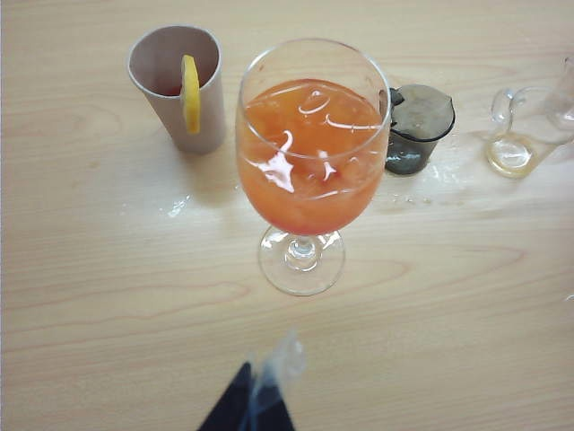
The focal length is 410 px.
Depth to pixel (34, 112), please.
40.7 cm
depth from camera for the goblet at pixel (309, 162)
17.1 cm
Is pixel (520, 124) or is pixel (134, 339) the farther one from the camera?
Pixel (520, 124)
